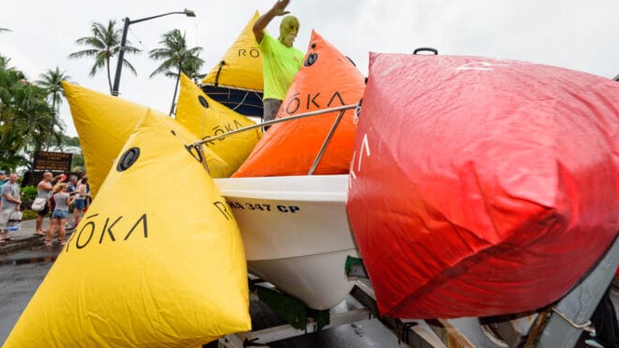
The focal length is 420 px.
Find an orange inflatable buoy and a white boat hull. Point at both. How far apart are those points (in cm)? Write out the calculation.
Orange inflatable buoy: pixel (311, 131), depth ~ 325.5 cm
White boat hull: pixel (296, 233), depth ~ 292.4 cm
Offset across the image ~ 72.4 cm
Depth offset = 325.5 - 292.4 = 33.1 cm
Straight-line distance = sqrt(offset across the image**2 + depth offset**2) = sqrt(72.4**2 + 33.1**2) = 79.6 cm
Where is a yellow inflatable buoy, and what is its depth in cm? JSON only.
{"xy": [112, 130], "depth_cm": 411.1}
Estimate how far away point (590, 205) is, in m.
1.435
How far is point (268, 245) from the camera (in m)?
3.137
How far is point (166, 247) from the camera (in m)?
2.375
